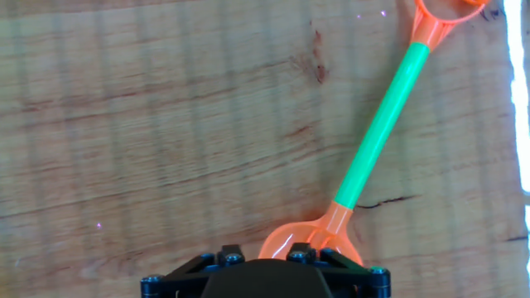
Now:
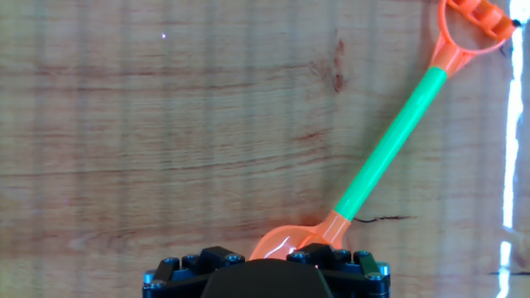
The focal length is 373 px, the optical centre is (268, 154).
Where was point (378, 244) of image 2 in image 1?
[386, 228]
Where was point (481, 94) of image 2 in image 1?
[468, 62]
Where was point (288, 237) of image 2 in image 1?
[292, 235]
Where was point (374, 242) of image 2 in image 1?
[382, 227]
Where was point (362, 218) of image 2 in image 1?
[365, 205]
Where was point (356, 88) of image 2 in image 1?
[339, 75]
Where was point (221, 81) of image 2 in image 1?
[204, 90]
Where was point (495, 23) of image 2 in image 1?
out of view
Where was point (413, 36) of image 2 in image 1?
[389, 14]
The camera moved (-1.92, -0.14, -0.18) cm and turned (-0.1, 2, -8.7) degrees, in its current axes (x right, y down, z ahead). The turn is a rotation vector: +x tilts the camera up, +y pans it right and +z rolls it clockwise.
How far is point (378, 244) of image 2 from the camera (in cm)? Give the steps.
In image 1: (386, 228)
Lens distortion: small
Corrected for the turn = (386, 228) rotated by (0.1, -2, 8.7) degrees = (360, 242)
Shift in x = 360 − 378 = -18 px
Pixels from centre = 360 − 268 = 92 px
Depth = (focal length × move right − pixels from centre × move ahead) / shift = (373 × (-1.92) − 92 × (-0.18)) / (-18) = (-716.16 − (-16.56)) / (-18) = -699.6 / (-18) = 38.9 cm
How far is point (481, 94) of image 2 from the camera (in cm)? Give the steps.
In image 1: (468, 62)
Lens distortion: small
Corrected for the turn = (468, 62) rotated by (0.1, -2, 8.7) degrees = (463, 93)
Shift in x = 463 − 481 = -18 px
Pixels from centre = 463 − 268 = 195 px
Depth = (focal length × move right − pixels from centre × move ahead) / shift = (373 × (-1.92) − 195 × (-0.18)) / (-18) = (-716.16 − (-35.1)) / (-18) = -681.06 / (-18) = 37.8 cm
